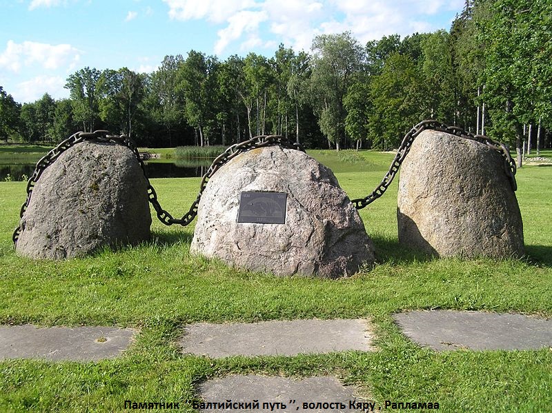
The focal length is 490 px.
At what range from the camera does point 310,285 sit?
5652mm

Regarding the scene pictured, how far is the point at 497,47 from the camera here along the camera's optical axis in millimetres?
19906

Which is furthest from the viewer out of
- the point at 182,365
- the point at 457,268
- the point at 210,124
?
the point at 210,124

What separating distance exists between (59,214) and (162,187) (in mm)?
12905

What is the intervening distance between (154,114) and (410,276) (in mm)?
73509

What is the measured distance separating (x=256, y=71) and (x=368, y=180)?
44432 millimetres

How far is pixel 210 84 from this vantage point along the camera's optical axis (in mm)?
67438

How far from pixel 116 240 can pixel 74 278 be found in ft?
3.26

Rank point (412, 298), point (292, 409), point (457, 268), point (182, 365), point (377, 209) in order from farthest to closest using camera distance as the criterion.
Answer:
point (377, 209), point (457, 268), point (412, 298), point (182, 365), point (292, 409)

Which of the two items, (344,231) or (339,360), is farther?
(344,231)

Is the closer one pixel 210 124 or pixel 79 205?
pixel 79 205

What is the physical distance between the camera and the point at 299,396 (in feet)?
10.8

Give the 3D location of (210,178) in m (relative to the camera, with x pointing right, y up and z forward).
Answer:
(-0.97, 0.42, 7.18)

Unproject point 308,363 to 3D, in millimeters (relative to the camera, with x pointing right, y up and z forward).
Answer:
(246, -1206, 3732)

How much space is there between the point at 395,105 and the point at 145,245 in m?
46.5

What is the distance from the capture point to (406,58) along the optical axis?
5278 centimetres

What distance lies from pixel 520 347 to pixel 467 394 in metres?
1.18

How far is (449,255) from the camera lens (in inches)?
261

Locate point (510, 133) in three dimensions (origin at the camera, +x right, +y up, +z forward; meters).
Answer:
(15.17, 4.74, 31.52)

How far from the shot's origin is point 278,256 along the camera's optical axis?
6016 millimetres

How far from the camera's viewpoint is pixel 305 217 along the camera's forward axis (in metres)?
6.11

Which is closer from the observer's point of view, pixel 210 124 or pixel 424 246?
pixel 424 246

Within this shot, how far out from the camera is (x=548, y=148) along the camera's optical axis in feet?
212
